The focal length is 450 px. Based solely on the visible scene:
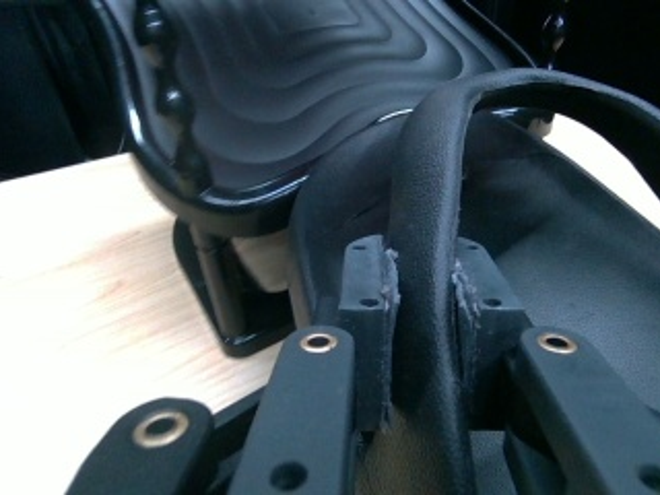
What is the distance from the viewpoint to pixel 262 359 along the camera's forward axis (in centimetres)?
27.2

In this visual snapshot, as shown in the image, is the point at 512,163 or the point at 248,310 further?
the point at 248,310

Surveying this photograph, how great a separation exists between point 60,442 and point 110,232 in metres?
0.200

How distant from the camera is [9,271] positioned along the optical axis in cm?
36.1

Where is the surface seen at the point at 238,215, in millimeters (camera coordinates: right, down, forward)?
(-43, -15, 215)

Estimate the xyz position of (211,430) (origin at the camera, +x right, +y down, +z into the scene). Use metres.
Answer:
(-0.016, 0.024, 0.061)

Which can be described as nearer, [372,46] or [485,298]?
[485,298]

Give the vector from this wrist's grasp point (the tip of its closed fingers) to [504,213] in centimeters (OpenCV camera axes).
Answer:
(5.8, -2.3, 7.9)

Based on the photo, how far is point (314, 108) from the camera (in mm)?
265

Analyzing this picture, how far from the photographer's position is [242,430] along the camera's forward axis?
0.069 metres

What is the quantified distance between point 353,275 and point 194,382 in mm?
203

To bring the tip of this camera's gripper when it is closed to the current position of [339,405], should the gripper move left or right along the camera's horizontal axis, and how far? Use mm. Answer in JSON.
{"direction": "left", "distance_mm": 18}

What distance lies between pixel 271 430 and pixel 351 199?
14.3cm

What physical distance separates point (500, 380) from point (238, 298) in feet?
0.651

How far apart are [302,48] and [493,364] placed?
271 mm

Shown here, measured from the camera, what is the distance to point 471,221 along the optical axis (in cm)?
18.9

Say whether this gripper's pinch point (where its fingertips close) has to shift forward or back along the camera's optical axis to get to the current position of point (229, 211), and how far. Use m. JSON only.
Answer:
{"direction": "forward", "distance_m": 0.101}

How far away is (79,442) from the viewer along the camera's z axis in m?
0.238

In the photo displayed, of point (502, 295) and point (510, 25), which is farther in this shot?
point (510, 25)

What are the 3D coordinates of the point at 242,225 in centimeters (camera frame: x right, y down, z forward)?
(-4.1, -1.0, 21.8)

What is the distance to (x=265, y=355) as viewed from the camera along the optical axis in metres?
0.275

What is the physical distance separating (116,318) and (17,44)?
143.8cm

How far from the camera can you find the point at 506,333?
7.5 centimetres

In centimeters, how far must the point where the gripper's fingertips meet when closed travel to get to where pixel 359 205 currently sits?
8.0

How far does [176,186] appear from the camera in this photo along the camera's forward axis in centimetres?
21.4

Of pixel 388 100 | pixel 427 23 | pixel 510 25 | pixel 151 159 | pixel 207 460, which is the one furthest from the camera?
pixel 510 25

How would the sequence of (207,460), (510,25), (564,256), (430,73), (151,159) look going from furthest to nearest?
(510,25), (430,73), (151,159), (564,256), (207,460)
